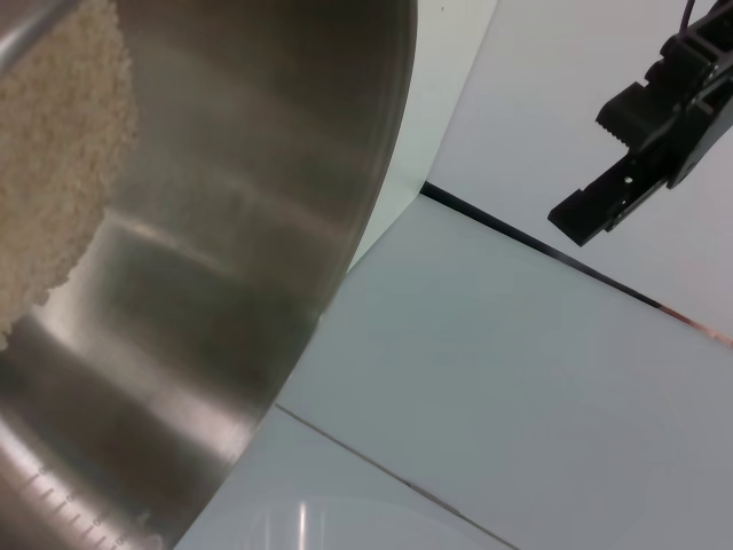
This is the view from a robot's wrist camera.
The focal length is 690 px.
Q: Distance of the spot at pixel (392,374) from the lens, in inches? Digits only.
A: 25.2
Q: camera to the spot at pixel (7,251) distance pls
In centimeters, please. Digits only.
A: 22.9
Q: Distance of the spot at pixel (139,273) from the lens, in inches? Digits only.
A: 10.7
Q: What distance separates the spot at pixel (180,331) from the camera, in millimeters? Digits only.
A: 274
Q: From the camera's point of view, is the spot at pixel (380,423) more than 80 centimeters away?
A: No.
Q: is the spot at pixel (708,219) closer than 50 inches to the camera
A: Yes.
